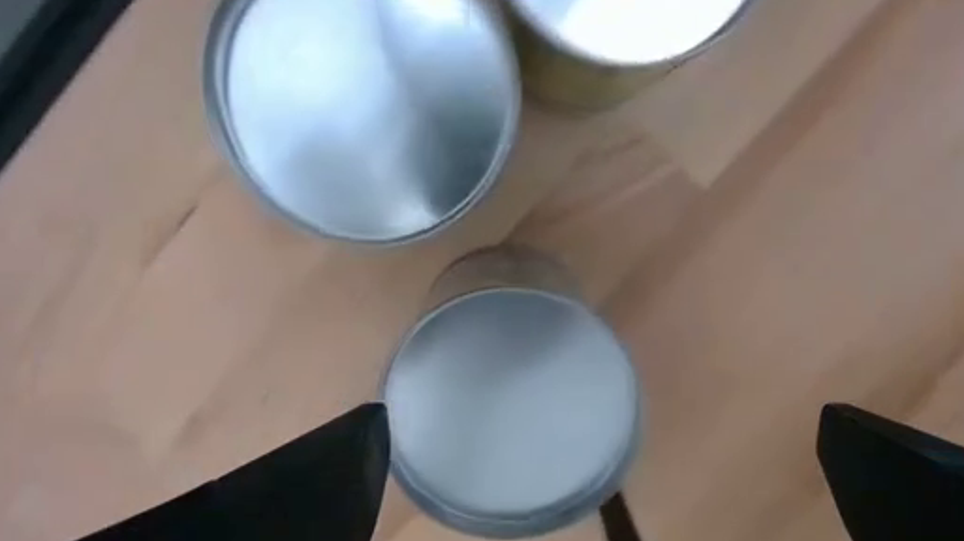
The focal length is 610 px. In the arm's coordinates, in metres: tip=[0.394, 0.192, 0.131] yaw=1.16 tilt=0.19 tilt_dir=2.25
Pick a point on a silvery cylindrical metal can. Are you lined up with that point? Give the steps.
Silvery cylindrical metal can: at (512, 384)
Where the gripper would land: (585, 366)
Error right in the image ≈ -0.018 m
Error up in the image ≈ -0.004 m
Image right, in the arm's axes = (cos(yaw), sin(yaw)) = (cos(1.16), sin(1.16)) = (0.399, 0.917)
Image up, in the arm's axes = (-sin(yaw), cos(yaw)) = (-0.917, 0.399)
Move = error right × image right + error up × image up = -0.018 × (0.399, 0.917) + (-0.004) × (-0.917, 0.399) = (-0.004, -0.018) m
Goal = tip + move = (0.394, 0.192) + (-0.004, -0.018) = (0.390, 0.174) m
Length of the move = √((-0.004)² + (-0.018)²) = 0.018 m
Lined up (within 0.02 m)? 0.018 < 0.02, so yes
